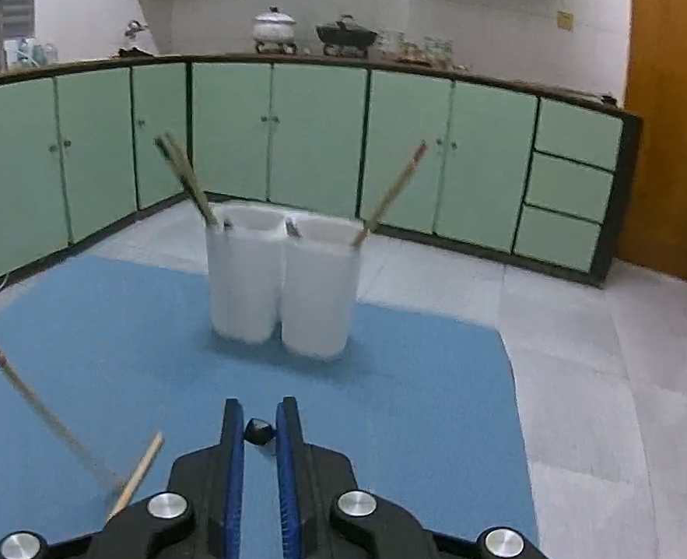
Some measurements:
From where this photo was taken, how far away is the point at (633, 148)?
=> The point at (633, 148) sits about 5.5 feet away.
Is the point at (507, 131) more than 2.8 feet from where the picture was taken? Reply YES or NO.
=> YES.
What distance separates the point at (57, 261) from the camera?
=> Estimated at 5.5 feet.
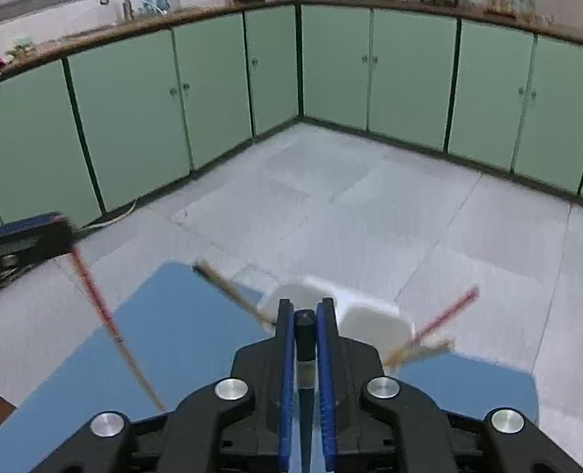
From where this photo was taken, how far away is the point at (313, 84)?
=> The point at (313, 84) sits about 7.5 feet away.
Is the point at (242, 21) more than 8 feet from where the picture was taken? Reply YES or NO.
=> NO.
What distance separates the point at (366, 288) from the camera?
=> Estimated at 4.3 feet.
